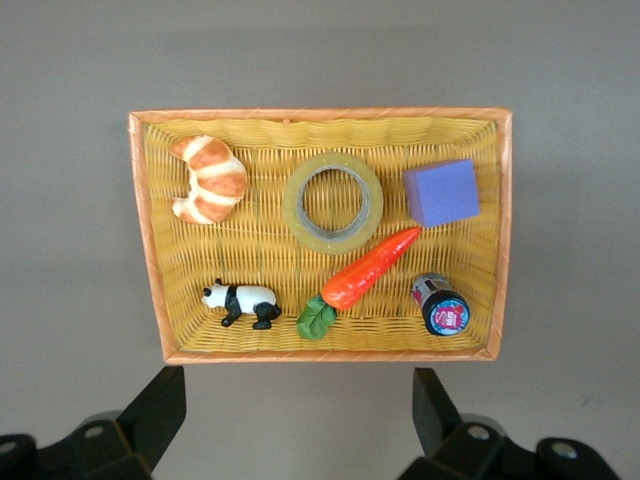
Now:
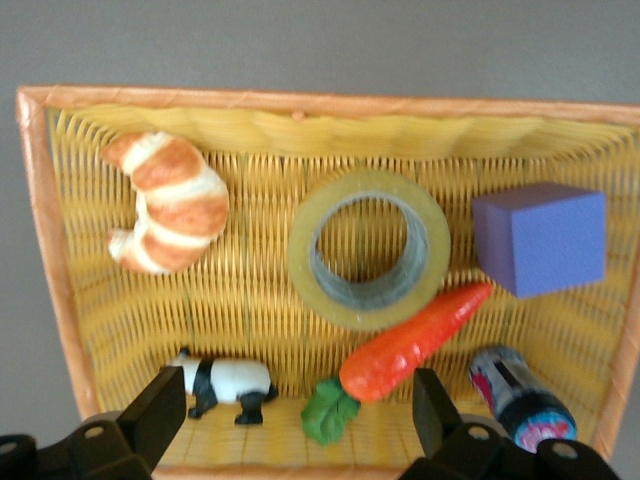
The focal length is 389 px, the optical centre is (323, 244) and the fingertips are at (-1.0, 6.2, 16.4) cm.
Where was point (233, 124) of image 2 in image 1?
[248, 128]
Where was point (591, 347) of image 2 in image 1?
[484, 265]
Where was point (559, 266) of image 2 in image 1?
[448, 207]
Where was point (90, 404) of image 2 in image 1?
[162, 307]
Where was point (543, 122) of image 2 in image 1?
[433, 119]
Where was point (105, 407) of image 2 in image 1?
[170, 312]
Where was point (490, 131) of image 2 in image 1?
[403, 126]
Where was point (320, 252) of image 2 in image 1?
[306, 211]
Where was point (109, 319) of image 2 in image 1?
[172, 255]
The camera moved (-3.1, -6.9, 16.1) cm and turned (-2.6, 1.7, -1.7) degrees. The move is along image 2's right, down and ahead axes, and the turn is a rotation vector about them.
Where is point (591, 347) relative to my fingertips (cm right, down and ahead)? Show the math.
In image 1: (484, 265)
Lens distortion: small
With the camera's turn undone = (484, 265) rotated by (2.6, -1.7, 1.7) degrees = (470, 252)
Disparity in x = 470 - 591 = -121 px
Pixels from centre = 470 - 323 = 147 px
Depth = (focal length * move right - pixels from centre * move ahead) / disparity = (389 * (-3.1) - 147 * 16.1) / (-121) = (-1205.9 - 2366.7) / (-121) = -3572.6 / (-121) = 29.5 cm
Right of the camera: about 20.6 cm
Down from the camera: about 8.0 cm
From the fingertips = (right, down, depth) - fingertips = (20.6, 8.0, 29.5) - (-1.0, 6.2, 16.4) = (21.6, 1.8, 13.1) cm
Is that point where the fingertips would close? no
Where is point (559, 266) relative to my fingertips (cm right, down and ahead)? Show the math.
In image 1: (448, 207)
Lens distortion: small
With the camera's turn undone = (448, 207) rotated by (2.6, -1.7, 1.7) degrees = (437, 193)
Disparity in x = 437 - 559 = -122 px
Pixels from centre = 437 - 323 = 114 px
Depth = (focal length * move right - pixels from centre * move ahead) / disparity = (389 * (-3.1) - 114 * 16.1) / (-122) = (-1205.9 - 1835.4) / (-122) = -3041.3 / (-122) = 24.9 cm
Right of the camera: about 15.3 cm
Down from the camera: about 1.4 cm
From the fingertips = (right, down, depth) - fingertips = (15.3, 1.4, 24.9) - (-1.0, 6.2, 16.4) = (16.3, -4.8, 8.5) cm
Is that point where the fingertips would close? no
